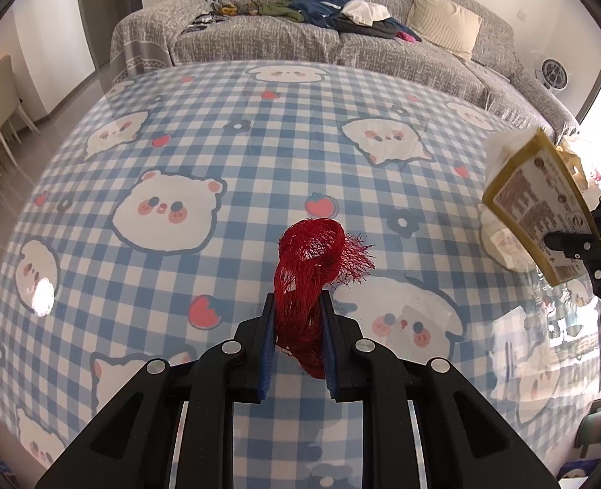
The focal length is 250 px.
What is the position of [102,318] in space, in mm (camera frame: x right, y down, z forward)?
(-145, 55, 133)

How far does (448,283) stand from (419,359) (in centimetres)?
6.6

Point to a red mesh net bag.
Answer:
(310, 268)

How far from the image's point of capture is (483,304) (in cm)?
16.3

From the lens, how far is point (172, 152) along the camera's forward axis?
8.38 inches

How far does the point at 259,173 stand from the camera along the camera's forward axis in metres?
0.205

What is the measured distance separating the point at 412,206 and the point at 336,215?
74mm

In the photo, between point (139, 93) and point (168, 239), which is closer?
point (168, 239)

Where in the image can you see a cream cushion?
(443, 19)

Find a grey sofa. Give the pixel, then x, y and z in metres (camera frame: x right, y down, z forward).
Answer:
(279, 38), at (-0.070, -0.708, 0.632)

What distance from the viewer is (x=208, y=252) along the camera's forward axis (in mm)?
167

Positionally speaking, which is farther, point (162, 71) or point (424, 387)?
point (162, 71)

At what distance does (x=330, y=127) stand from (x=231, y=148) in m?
0.108

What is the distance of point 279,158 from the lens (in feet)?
0.707

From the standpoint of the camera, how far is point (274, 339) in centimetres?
9.5

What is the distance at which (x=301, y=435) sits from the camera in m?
0.116

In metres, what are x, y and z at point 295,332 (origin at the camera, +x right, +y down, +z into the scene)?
(-0.002, 0.036, 0.098)

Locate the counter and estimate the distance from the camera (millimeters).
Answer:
(177, 283), 154 millimeters

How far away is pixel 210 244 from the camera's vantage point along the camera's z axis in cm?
17.0

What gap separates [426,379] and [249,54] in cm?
97.0

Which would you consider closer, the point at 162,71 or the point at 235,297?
the point at 235,297
